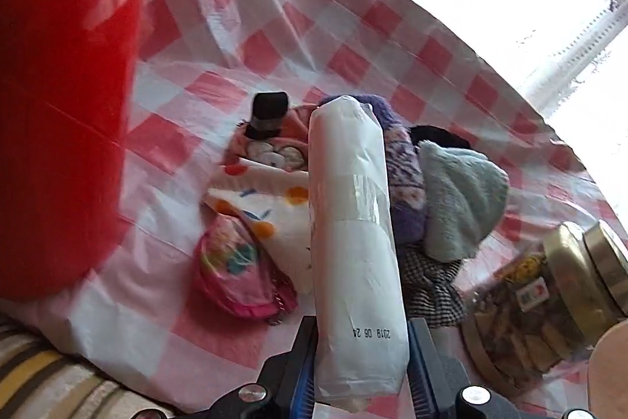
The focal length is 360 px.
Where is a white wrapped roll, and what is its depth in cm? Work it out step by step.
Pixel: (354, 250)
Opposite edges: (311, 255), (395, 252)
Size in pixels = √((395 - 311)² + (255 - 252)²) = 84 px
Actual size ≈ 2.8 cm
Depth = focal length × actual size / size in pixels = 360 × 2.8 / 84 = 12.0 cm
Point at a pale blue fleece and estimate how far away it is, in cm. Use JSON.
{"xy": [460, 204], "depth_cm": 29.1}
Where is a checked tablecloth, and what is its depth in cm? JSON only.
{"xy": [310, 25], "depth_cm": 47.5}
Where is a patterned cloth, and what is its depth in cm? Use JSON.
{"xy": [264, 209], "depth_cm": 23.0}
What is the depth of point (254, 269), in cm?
21.4
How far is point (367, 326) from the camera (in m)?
0.100
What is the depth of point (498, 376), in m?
0.306
